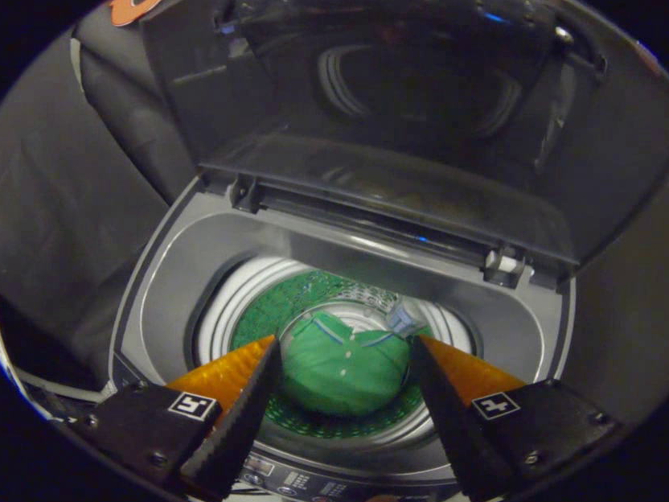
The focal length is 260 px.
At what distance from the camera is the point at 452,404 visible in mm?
77

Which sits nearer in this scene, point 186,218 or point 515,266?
point 515,266

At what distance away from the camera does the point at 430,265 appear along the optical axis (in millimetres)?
160

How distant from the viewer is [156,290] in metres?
0.186

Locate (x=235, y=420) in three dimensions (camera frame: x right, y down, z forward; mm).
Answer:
(-38, 71, 69)

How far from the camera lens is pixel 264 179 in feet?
0.646

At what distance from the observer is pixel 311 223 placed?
0.612 ft

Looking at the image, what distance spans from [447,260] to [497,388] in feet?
0.341

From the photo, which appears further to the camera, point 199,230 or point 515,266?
point 199,230

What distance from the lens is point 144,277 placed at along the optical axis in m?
0.199

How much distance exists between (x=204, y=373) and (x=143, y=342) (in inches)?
4.37

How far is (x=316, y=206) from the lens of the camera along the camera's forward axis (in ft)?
0.643

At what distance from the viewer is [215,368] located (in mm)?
107

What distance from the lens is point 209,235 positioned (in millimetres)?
216

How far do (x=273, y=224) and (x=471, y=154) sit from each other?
5.67 inches

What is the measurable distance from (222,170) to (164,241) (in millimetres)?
99

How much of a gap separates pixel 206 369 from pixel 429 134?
0.180 metres

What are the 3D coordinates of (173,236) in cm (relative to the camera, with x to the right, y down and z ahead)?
(-15.3, -1.3, 21.1)

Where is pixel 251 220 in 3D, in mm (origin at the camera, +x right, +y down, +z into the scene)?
(-66, -27, 196)

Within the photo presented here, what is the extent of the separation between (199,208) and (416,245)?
19.7 centimetres
